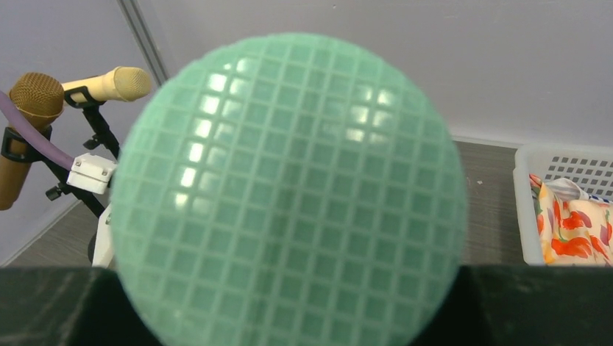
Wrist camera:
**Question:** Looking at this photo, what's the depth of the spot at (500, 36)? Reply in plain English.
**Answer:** Depth: 50.3 centimeters.

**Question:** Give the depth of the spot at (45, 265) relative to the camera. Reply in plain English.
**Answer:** Somewhere near 51.6 centimeters.

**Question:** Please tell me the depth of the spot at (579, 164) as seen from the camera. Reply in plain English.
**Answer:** The camera is 42.1 centimeters from the spot at (579, 164).

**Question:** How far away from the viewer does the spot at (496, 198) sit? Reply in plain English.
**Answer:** 50.0 centimeters, roughly.

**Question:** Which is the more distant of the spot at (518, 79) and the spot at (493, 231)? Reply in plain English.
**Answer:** Probably the spot at (518, 79).

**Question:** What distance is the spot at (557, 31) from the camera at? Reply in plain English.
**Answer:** Its depth is about 47.3 centimeters.

